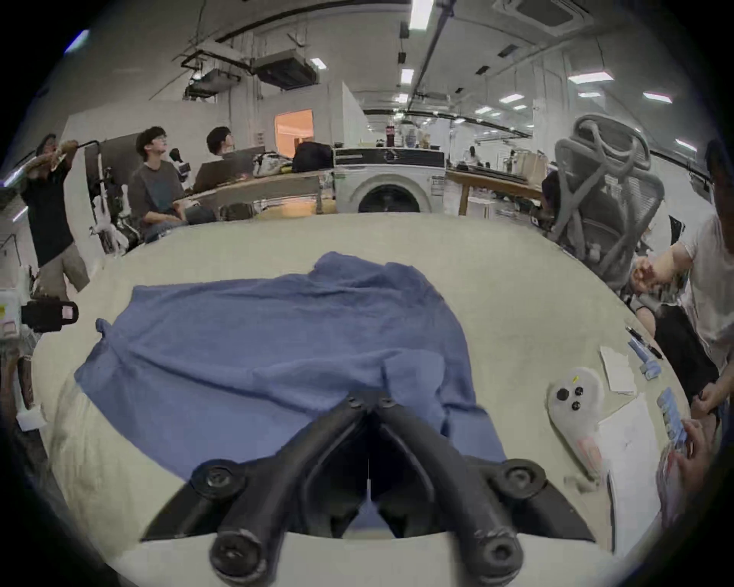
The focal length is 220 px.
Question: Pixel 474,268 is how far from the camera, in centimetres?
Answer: 42.3 cm

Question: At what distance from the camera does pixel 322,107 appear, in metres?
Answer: 4.197 m

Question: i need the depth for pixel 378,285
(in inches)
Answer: 12.4 in

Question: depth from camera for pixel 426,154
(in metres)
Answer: 0.942 m

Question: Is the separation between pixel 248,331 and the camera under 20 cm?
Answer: no

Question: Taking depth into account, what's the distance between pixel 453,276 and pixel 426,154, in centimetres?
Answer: 88.1 cm

